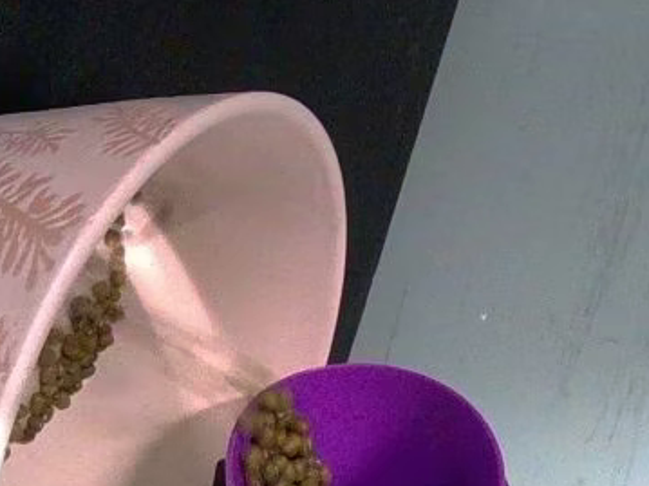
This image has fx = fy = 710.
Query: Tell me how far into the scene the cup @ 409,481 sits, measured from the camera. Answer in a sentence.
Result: From where the picture was taken, the cup @ 409,481 is about 16.5 cm away.
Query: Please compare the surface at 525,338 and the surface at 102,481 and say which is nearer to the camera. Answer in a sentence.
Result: Of the surface at 525,338 and the surface at 102,481, nearest the camera position is the surface at 102,481.
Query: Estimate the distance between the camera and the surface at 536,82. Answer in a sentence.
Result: The estimated depth of the surface at 536,82 from the camera is 78.7 cm.
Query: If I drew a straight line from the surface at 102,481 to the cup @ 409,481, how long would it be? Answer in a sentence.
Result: The vector from the surface at 102,481 to the cup @ 409,481 has a length of 9.3 cm.
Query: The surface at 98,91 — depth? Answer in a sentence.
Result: The range from the camera to the surface at 98,91 is 21.0 cm.
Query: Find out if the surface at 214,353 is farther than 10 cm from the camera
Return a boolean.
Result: True
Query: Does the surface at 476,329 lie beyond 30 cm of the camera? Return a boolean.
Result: True
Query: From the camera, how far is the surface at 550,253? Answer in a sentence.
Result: By my estimate, the surface at 550,253 is 75.7 cm from the camera.
